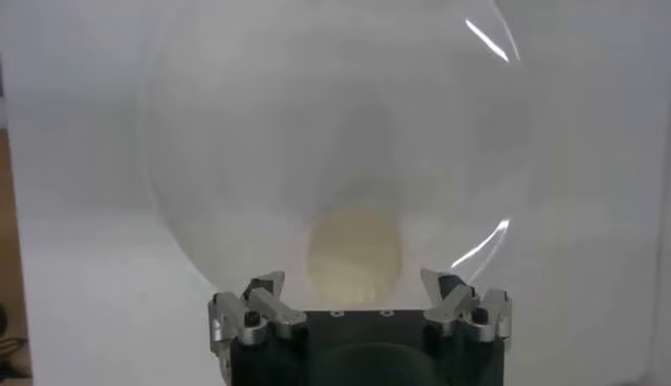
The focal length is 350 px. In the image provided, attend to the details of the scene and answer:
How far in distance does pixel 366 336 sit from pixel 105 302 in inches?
9.12

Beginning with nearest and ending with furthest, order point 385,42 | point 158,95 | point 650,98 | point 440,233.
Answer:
1. point 158,95
2. point 385,42
3. point 440,233
4. point 650,98

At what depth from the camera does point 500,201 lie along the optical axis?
31.4 cm

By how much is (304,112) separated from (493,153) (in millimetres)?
171

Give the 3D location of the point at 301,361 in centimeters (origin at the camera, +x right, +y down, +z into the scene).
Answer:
(-1.5, 6.4, 13.6)

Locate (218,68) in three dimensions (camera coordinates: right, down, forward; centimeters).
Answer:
(-9.0, -9.8, 25.9)

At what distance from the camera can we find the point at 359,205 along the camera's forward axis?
29.5cm

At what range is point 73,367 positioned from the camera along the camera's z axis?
0.27 m

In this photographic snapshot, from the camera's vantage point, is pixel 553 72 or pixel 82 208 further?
pixel 553 72

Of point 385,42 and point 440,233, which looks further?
point 440,233

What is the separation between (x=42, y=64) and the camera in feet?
0.81

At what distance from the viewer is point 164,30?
0.848 feet

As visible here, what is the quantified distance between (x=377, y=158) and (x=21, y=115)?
0.884ft

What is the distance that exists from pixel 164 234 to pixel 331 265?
0.14 meters

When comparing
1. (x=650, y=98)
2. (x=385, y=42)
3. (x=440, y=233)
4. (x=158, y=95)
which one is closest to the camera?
(x=158, y=95)

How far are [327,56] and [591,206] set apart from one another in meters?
0.30

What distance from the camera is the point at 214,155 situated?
267mm

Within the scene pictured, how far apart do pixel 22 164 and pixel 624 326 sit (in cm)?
57.6

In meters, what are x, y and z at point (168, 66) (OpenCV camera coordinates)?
(-0.122, -0.095, 0.245)

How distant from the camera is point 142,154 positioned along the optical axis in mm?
265

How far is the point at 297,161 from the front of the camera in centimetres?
28.2

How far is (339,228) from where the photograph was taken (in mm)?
293

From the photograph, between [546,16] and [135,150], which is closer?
[135,150]
